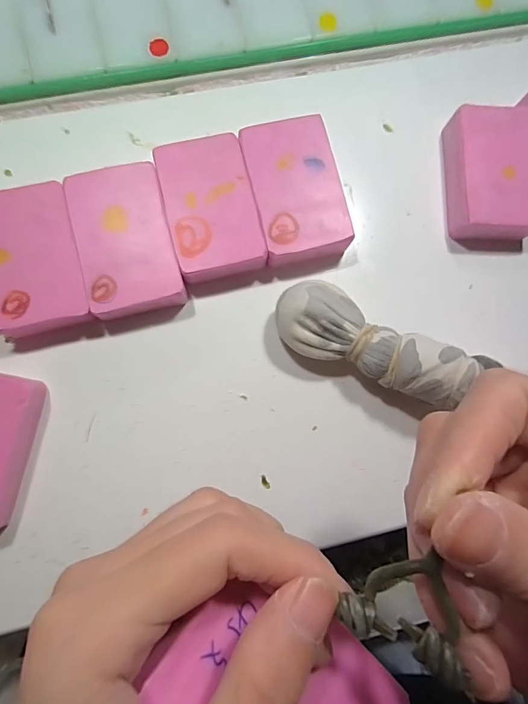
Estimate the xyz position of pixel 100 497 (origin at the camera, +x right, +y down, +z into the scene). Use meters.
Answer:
(-0.080, 0.071, 0.192)

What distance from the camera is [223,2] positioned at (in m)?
0.219

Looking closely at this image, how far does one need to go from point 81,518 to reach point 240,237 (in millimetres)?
157

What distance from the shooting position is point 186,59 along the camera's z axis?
0.216 meters

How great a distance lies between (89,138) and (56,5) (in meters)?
0.072

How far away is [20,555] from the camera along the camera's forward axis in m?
0.187

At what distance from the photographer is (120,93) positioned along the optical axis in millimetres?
221

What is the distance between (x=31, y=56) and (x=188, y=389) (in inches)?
7.63

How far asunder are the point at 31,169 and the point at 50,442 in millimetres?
143

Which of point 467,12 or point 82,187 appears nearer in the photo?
point 82,187

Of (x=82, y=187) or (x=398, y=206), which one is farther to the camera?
(x=398, y=206)

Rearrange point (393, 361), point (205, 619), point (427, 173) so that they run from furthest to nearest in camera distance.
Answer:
point (427, 173), point (393, 361), point (205, 619)

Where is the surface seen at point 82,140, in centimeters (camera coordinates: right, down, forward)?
(-9.8, -11.5, 21.4)

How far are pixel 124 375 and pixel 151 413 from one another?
0.024 meters

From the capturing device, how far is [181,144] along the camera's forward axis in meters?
0.199

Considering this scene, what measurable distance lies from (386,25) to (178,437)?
0.257 metres

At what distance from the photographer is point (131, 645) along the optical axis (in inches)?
3.41

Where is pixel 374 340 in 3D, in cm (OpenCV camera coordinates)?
(5.1, -0.5, 18.3)

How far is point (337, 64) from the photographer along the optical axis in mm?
232

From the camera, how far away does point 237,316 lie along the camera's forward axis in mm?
208

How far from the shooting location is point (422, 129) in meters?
0.229

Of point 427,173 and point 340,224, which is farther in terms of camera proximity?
point 427,173

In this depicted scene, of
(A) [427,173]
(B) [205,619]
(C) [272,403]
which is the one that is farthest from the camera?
(A) [427,173]
